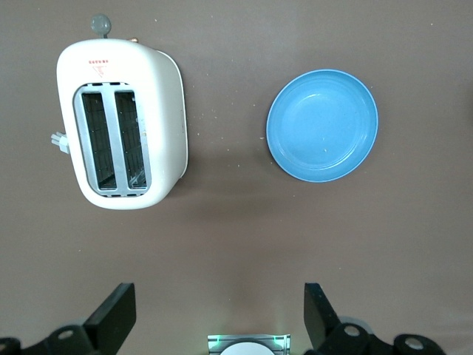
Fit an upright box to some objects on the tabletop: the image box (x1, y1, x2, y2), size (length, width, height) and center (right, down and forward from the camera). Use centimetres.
1. white toaster: [52, 38, 188, 209], [24.2, 20.2, 16.4], [-16.6, -7.3, 44.9] cm
2. blue plate: [267, 70, 378, 183], [19.4, 19.3, 1.7], [15.3, -9.0, 52.0] cm

